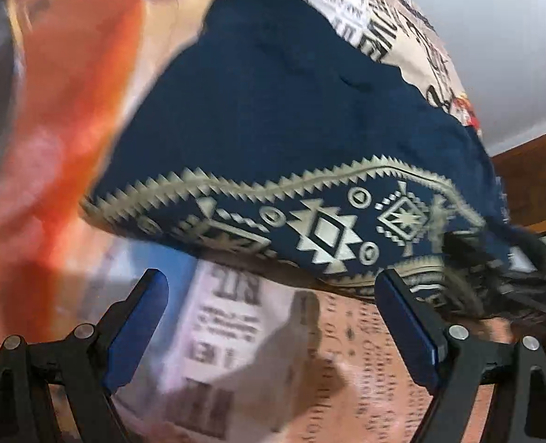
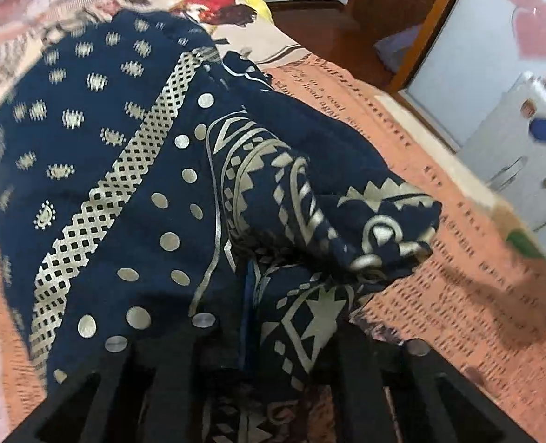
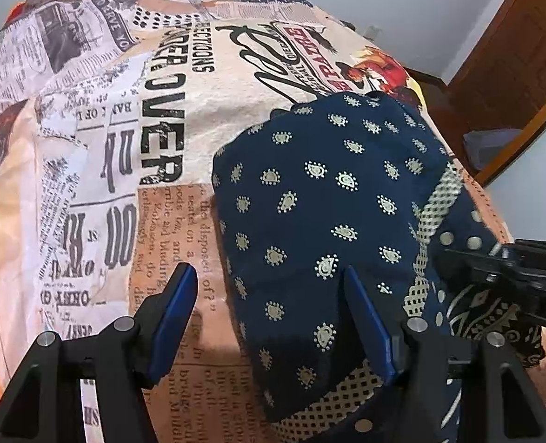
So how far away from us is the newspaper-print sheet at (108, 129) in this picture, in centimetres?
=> 22.8 cm
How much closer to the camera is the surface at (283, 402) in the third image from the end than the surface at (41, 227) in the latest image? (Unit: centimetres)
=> 8.8 cm
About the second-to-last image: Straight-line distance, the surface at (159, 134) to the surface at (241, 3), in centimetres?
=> 36.9 cm
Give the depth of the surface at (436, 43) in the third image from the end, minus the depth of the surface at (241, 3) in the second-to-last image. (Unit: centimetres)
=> 14.4 cm
